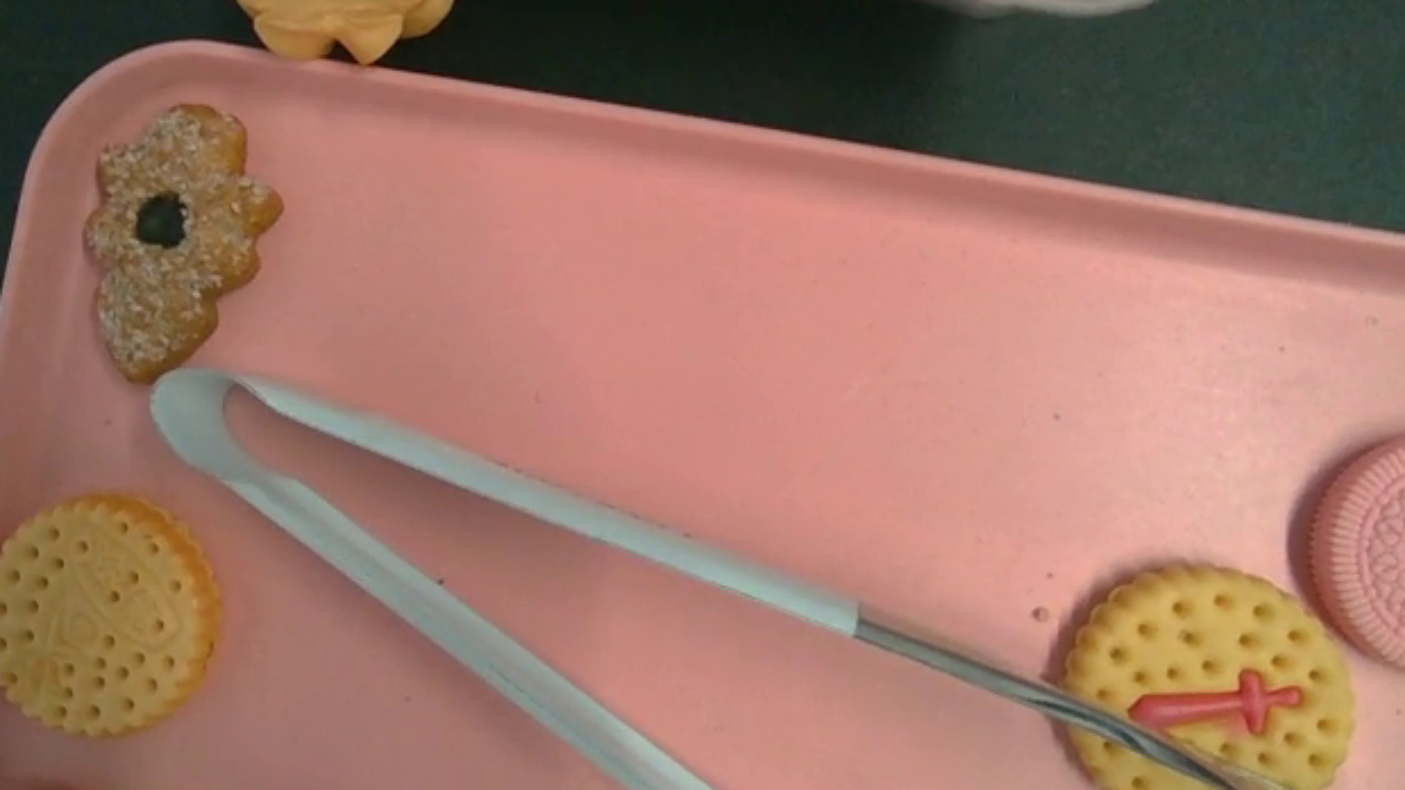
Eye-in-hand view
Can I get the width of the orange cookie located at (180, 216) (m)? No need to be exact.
About 0.04 meters, judging by the image.

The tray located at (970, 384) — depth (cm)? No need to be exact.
Roughly 19 centimeters.

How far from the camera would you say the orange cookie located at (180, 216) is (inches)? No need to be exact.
I'd say 8 inches.

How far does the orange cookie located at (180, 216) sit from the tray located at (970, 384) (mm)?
approx 159 millimeters

